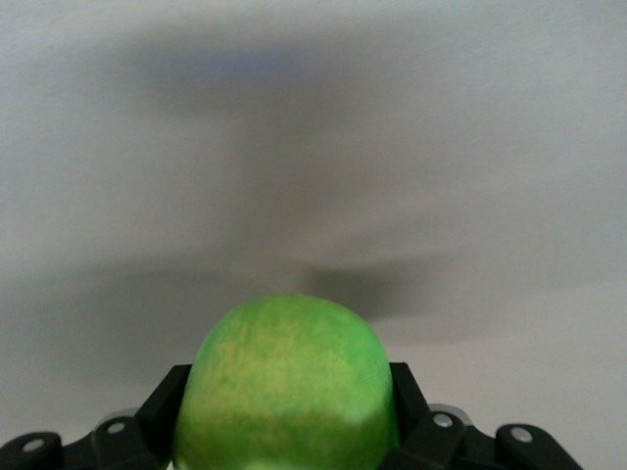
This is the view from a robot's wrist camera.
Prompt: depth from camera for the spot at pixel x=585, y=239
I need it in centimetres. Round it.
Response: 18 centimetres

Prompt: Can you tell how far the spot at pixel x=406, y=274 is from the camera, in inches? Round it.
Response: 7 inches

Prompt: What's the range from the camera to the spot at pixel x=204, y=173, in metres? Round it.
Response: 0.16 metres

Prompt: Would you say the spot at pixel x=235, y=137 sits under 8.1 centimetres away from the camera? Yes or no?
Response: no

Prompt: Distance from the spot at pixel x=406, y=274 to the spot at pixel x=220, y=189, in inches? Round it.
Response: 4 inches

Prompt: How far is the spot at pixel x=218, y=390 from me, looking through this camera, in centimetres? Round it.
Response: 11 centimetres

